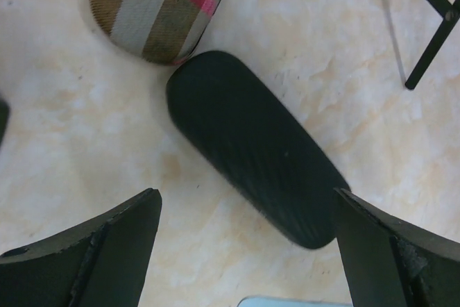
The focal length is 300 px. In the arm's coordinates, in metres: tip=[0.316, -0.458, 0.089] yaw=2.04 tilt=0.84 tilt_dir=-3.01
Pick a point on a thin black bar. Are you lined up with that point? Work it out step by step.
Thin black bar: pixel (451, 17)
Spot straight below the gripper: (210, 176)
Error right in the picture ≈ 0.161 m
Error up in the picture ≈ 0.114 m
Picture right, in the arm's axes = (cos(yaw), sin(yaw)) = (cos(2.04), sin(2.04)) = (-0.452, 0.892)
Picture up, in the arm's axes = (-sin(yaw), cos(yaw)) = (-0.892, -0.452)
Move = error right × picture right + error up × picture up = 0.161 × (-0.452, 0.892) + 0.114 × (-0.892, -0.452) = (-0.174, 0.092) m
Target = tip + move = (0.316, -0.458) + (-0.174, 0.092) = (0.142, -0.366) m
Length of the move = √((-0.174)² + 0.092²) = 0.197 m
Lined up (within 0.02 m)? 0.197 ≥ 0.02, so no
